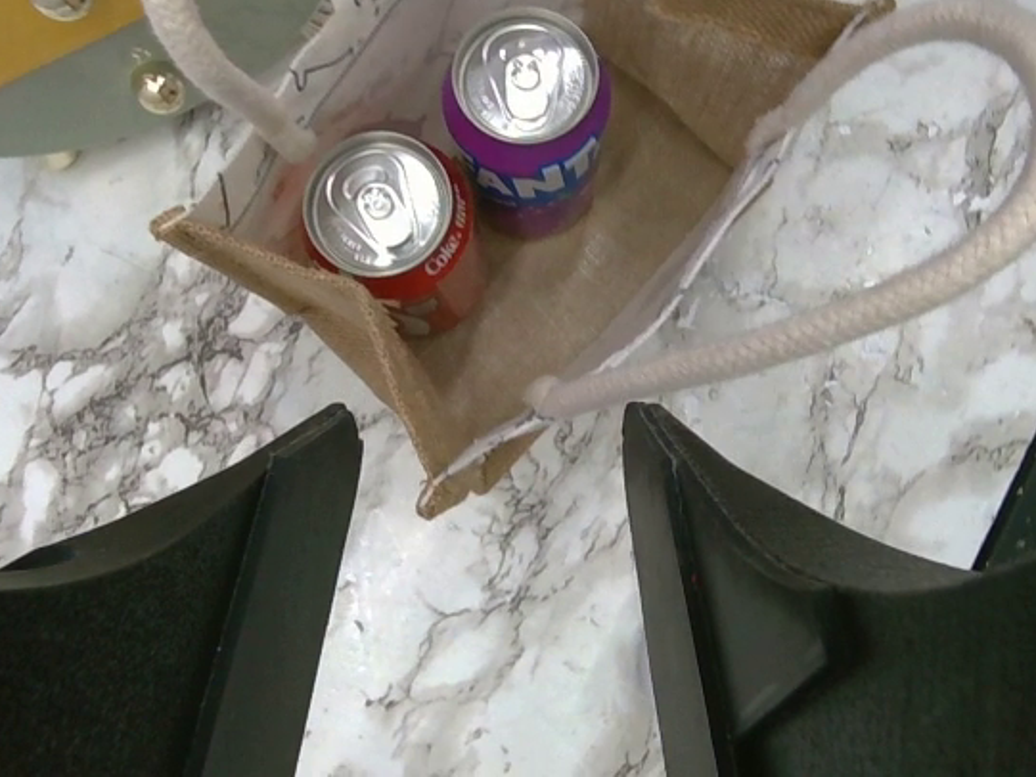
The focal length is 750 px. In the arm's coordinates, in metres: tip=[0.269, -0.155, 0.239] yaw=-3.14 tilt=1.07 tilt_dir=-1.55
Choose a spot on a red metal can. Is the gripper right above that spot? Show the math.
Red metal can: at (389, 213)
Spot straight below the gripper: (527, 454)
Error right in the image ~ -0.045 m
Error up in the image ~ 0.081 m
Image right, in the arm's axes = (cos(yaw), sin(yaw)) = (cos(-3.14), sin(-3.14)) = (-1.000, -0.002)
Image up, in the arm's axes = (-sin(yaw), cos(yaw)) = (0.002, -1.000)
Move = error right * image right + error up * image up = -0.045 * (-1.000, -0.002) + 0.081 * (0.002, -1.000) = (0.045, -0.081) m
New position = tip + move = (0.269, -0.155) + (0.045, -0.081) = (0.314, -0.236) m
Distance to move = sqrt(0.045**2 + (-0.081)**2) = 0.093 m
Lined up (within 0.02 m)? 0.093 >= 0.02, so no
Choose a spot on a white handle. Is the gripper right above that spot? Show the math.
White handle: at (1002, 29)
Spot straight below the gripper: (527, 454)
Error right in the image ~ 0.109 m
Error up in the image ~ 0.081 m
Image right, in the arm's axes = (cos(yaw), sin(yaw)) = (cos(-3.14), sin(-3.14)) = (-1.000, -0.002)
Image up, in the arm's axes = (-sin(yaw), cos(yaw)) = (0.002, -1.000)
Move = error right * image right + error up * image up = 0.109 * (-1.000, -0.002) + 0.081 * (0.002, -1.000) = (-0.109, -0.081) m
New position = tip + move = (0.269, -0.155) + (-0.109, -0.081) = (0.160, -0.236) m
Distance to move = sqrt((-0.109)**2 + (-0.081)**2) = 0.136 m
Lined up (within 0.02 m)? 0.136 >= 0.02, so no
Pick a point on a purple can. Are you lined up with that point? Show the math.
Purple can: at (525, 88)
Spot straight below the gripper: (527, 454)
Error right in the image ~ 0.004 m
Error up in the image ~ 0.128 m
Image right, in the arm's axes = (cos(yaw), sin(yaw)) = (cos(-3.14), sin(-3.14)) = (-1.000, -0.002)
Image up, in the arm's axes = (-sin(yaw), cos(yaw)) = (0.002, -1.000)
Move = error right * image right + error up * image up = 0.004 * (-1.000, -0.002) + 0.128 * (0.002, -1.000) = (-0.004, -0.128) m
New position = tip + move = (0.269, -0.155) + (-0.004, -0.128) = (0.265, -0.283) m
Distance to move = sqrt((-0.004)**2 + (-0.128)**2) = 0.128 m
Lined up (within 0.02 m)? 0.128 >= 0.02, so no
